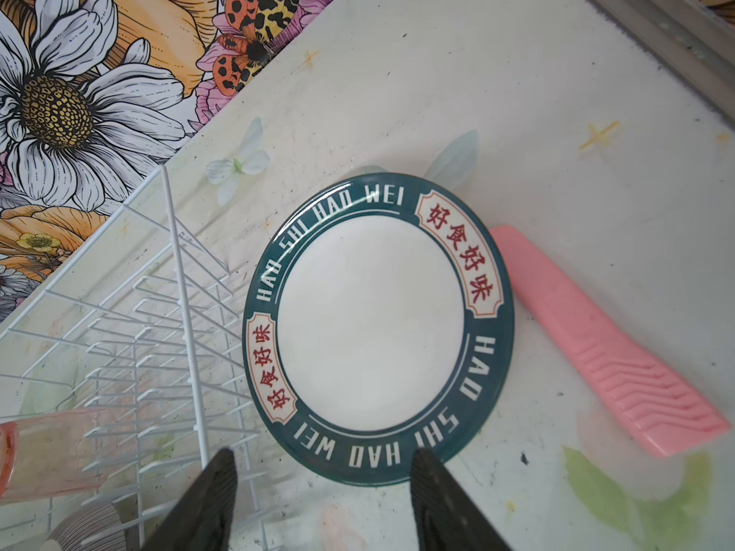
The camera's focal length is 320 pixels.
From the camera's point of view, which way should the gripper move to reach the pink ribbed handle near (604,346), left or right? -> right
After mirroring the image top-to-bottom, on which side of the gripper, right or left, would the pink ribbed handle near (604,346) sit? -> right
